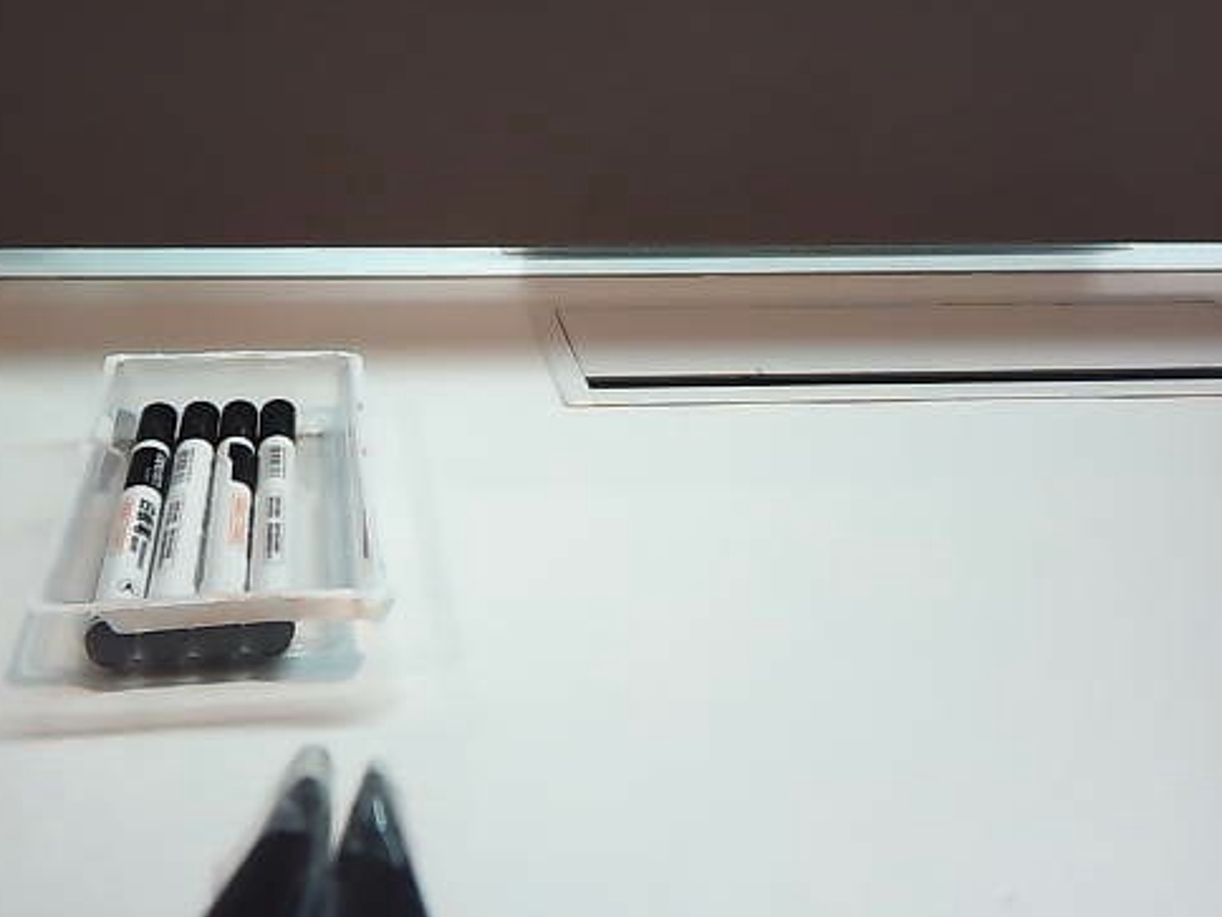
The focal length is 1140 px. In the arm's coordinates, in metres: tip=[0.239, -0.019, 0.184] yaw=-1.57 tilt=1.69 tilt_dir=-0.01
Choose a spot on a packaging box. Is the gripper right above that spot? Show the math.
Packaging box: pixel (349, 481)
Spot straight below the gripper: below the picture
Gap right in the picture ~ -0.027 m
Gap up in the picture ~ 0.299 m
Picture right, in the arm's axes = (cos(yaw), sin(yaw)) = (cos(-1.57), sin(-1.57)) = (0.001, -1.000)
Picture up, in the arm's axes = (-sin(yaw), cos(yaw)) = (1.000, 0.001)
Move = gap right * picture right + gap up * picture up = -0.027 * (0.001, -1.000) + 0.299 * (1.000, 0.001) = (0.299, 0.027) m
Target = tip + move = (0.239, -0.019) + (0.299, 0.027) = (0.538, 0.008) m
Distance to move = sqrt(0.299**2 + 0.027**2) = 0.300 m
Lined up (within 0.02 m)? 0.300 >= 0.02, so no
